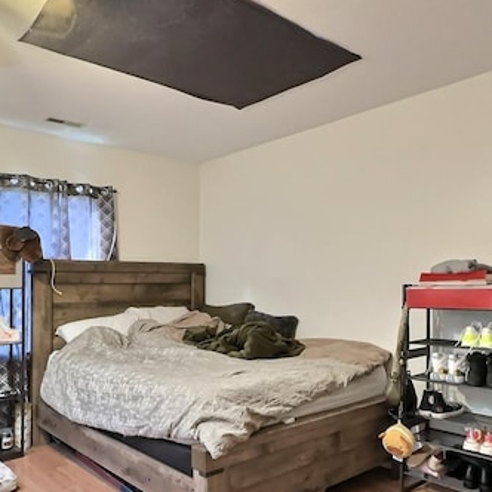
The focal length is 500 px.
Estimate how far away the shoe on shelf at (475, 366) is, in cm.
259.9
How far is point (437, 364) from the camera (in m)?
2.730
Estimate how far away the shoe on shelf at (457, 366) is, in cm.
268.2
